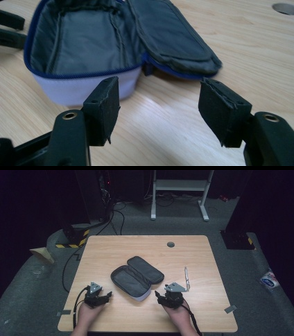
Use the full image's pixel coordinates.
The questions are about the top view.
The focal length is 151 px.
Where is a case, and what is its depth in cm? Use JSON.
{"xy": [86, 52], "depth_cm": 21.0}
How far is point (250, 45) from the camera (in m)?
0.226
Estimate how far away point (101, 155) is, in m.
0.137
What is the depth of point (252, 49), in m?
0.220
